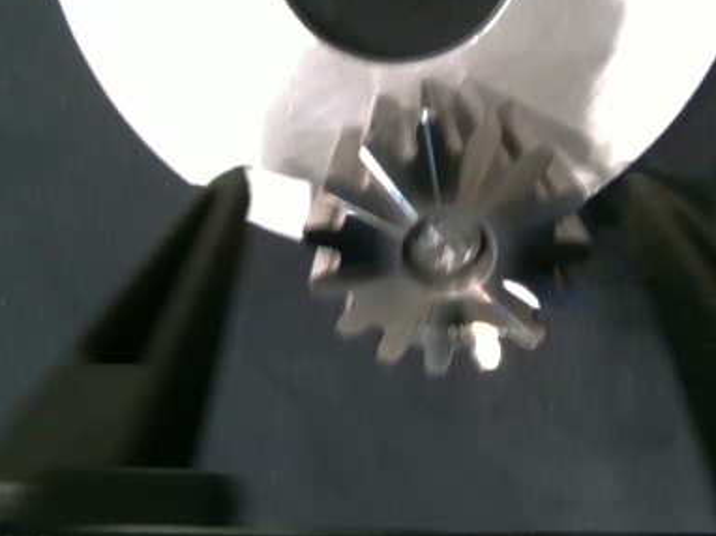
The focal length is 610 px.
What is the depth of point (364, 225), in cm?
11.1
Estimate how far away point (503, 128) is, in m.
0.122
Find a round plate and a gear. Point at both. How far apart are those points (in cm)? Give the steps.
Round plate: at (235, 92), depth ≈ 13.3 cm
Gear: at (445, 220), depth ≈ 10.9 cm
Offset across the image ≈ 5.1 cm
Depth offset = 13.3 - 10.9 = 2.4 cm
Distance = √(offset across the image² + depth offset²) = √(5.1² + 2.4²) = 5.6 cm
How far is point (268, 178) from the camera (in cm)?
13.9
